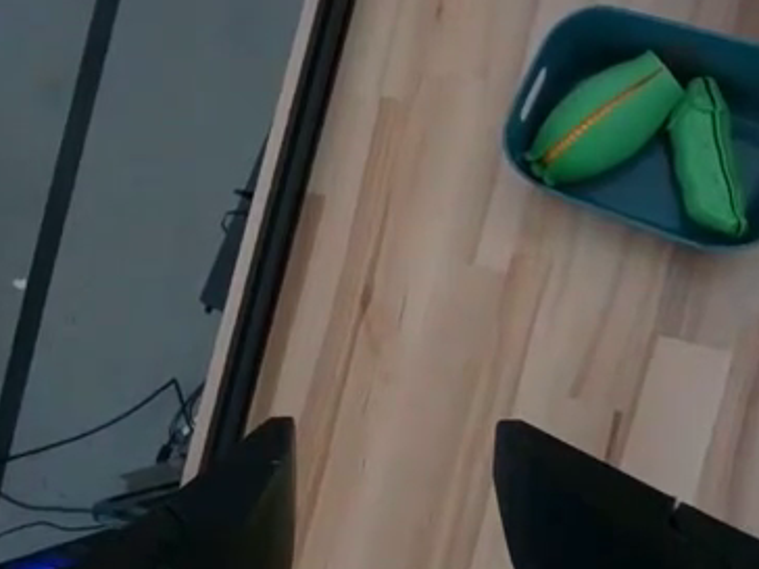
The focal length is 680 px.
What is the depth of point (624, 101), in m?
0.38
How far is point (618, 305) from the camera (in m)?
0.42
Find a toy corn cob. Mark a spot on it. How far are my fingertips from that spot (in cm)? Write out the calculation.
Where the fingertips would meet: at (397, 457), depth ≈ 11.0 cm
Toy corn cob: at (609, 115), depth ≈ 38.5 cm
Forward = object depth - fingertip depth = 38.5 - 11.0 = 27.5 cm
Right of the fingertips ≈ 14.8 cm
Down from the fingertips ≈ -14.7 cm
Straight-line distance = √(forward² + right² + down²) = √(27.5² + 14.8² + (-14.7)²) = 34.5 cm
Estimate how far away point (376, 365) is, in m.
0.47
